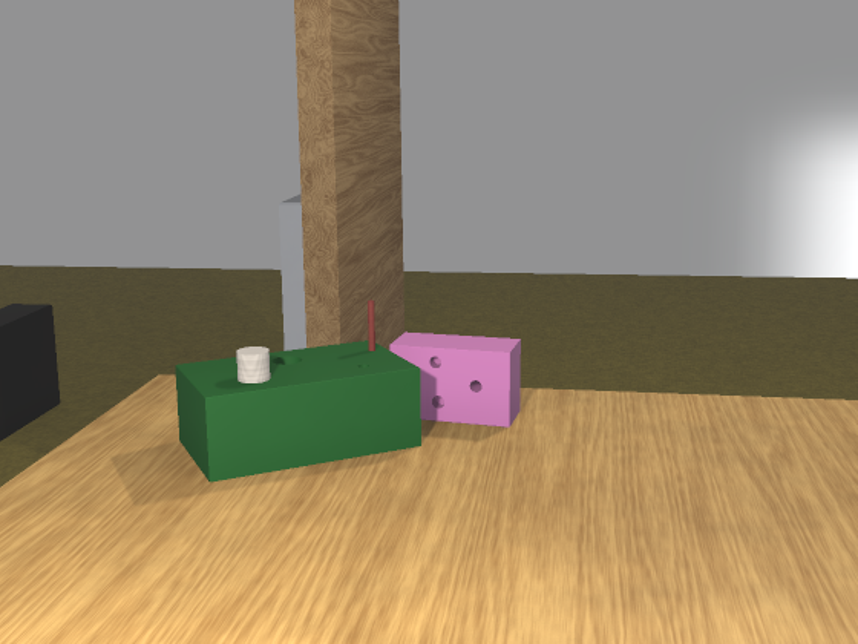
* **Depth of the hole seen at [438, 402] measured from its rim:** 0.013 m
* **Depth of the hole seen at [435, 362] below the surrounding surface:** 0.014 m
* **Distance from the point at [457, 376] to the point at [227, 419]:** 0.242 m
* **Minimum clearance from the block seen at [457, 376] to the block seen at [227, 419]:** 0.009 m
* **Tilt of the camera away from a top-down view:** 77°
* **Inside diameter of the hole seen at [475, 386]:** 0.012 m
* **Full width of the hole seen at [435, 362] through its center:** 0.012 m
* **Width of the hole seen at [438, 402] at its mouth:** 0.013 m
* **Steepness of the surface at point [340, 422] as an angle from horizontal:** 90°
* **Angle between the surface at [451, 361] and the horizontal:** 90°
